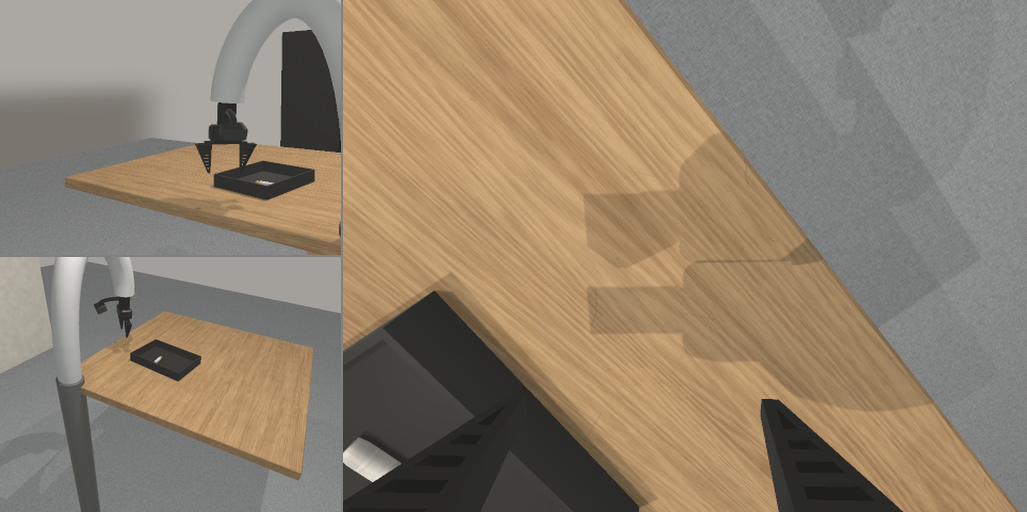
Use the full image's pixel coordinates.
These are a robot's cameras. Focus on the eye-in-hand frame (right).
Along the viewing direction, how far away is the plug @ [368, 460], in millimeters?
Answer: Its depth is about 195 millimeters.
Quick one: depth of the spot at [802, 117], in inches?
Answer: Close to 38.7 inches.
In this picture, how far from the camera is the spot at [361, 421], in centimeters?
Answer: Around 19.8 centimeters.
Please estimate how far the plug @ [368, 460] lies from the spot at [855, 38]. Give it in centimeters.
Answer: I'd say 111.6 centimeters.
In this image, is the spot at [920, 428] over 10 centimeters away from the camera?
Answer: Yep
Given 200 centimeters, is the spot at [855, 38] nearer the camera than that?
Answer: Yep
